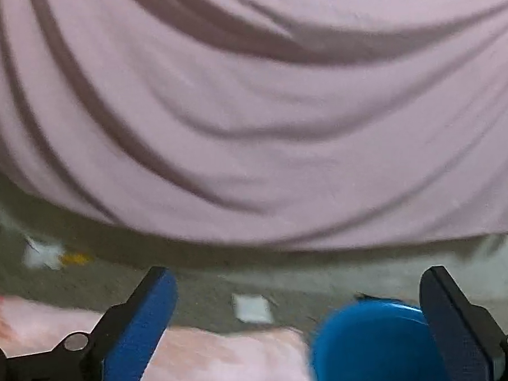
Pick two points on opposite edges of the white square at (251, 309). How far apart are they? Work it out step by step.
True span: about 11.6 cm
Endpoints: (232, 308), (272, 311)
Apparent span = sqrt((272 - 232)^2 + (311 - 308)^2) = 40 px
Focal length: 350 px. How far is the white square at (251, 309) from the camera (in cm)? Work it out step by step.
Distance = focal length * true span / apparent span = 350 * 11.6 / 40 = 101.5 cm
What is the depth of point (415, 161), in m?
0.86
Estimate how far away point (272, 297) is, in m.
1.03
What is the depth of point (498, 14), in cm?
75.3
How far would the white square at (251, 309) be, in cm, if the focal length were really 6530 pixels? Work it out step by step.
Distance = focal length * true span / apparent span = 6530 * 11.6 / 40 = 1893.7 cm
